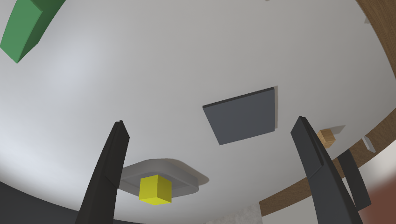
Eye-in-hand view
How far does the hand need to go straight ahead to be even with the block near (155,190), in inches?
2.4 inches from the fingertips.

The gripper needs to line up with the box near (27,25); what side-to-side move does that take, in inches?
From here, 5.3 inches left.

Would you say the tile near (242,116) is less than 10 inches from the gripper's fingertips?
Yep

